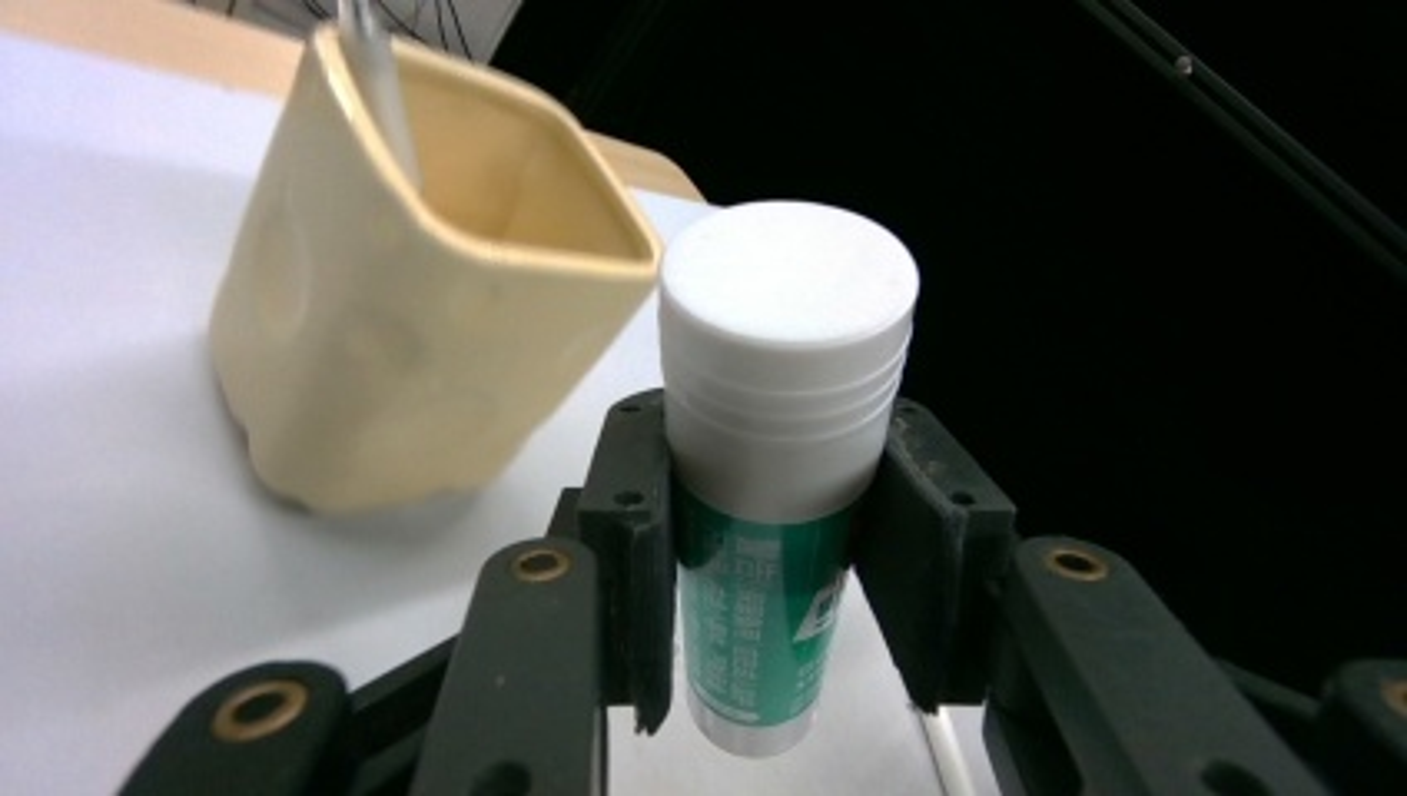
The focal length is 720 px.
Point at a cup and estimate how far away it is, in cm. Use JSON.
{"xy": [426, 306], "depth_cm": 15.8}
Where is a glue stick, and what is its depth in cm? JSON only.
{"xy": [788, 276], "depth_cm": 7.7}
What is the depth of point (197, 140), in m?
0.279
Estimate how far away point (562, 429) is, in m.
0.306
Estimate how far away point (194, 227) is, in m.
0.252
